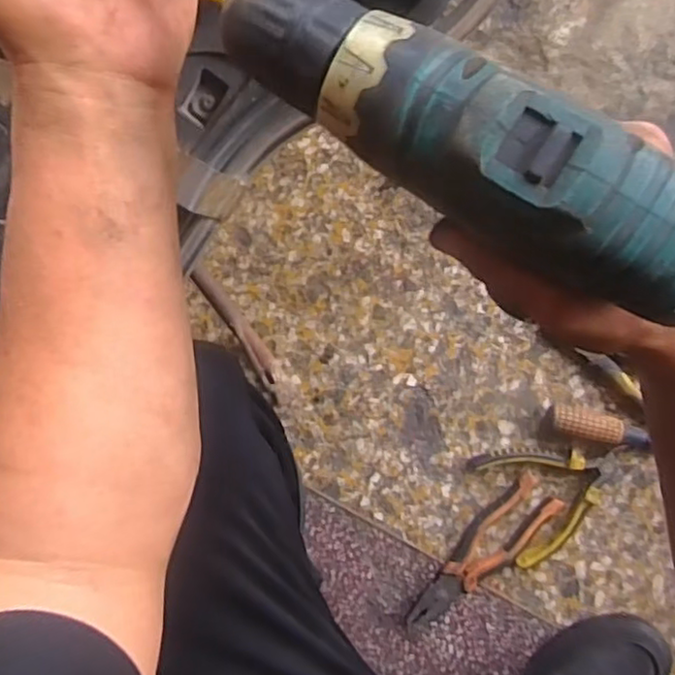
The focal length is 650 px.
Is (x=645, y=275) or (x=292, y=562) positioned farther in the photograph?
(x=292, y=562)

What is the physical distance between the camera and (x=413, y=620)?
0.674m

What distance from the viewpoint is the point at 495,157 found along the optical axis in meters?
0.201

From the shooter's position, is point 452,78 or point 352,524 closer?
point 452,78

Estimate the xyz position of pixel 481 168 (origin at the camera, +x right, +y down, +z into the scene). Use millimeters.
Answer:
(44, -52, 200)

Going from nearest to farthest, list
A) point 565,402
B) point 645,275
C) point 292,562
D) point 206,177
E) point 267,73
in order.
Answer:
point 645,275, point 267,73, point 292,562, point 206,177, point 565,402

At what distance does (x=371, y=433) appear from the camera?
27.30 inches

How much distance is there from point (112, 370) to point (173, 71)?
127 millimetres

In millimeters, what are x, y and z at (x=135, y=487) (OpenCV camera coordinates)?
(-87, 64, 278)

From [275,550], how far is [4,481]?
0.553 ft

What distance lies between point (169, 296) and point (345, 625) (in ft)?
1.735

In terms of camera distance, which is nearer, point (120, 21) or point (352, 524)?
point (120, 21)

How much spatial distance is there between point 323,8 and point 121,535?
0.727 feet

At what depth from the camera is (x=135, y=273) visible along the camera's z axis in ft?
0.886

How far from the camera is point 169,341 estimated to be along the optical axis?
0.928 feet

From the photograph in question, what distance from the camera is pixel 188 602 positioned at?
1.143ft

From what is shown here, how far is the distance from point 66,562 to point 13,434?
56mm

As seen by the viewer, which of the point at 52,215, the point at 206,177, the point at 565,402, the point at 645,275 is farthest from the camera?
the point at 565,402

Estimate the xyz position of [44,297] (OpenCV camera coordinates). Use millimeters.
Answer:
(-118, -16, 261)

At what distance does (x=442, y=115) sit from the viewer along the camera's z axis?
0.203 m

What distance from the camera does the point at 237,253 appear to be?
2.368 ft

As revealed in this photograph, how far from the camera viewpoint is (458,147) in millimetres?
200

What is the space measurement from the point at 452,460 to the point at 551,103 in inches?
20.58
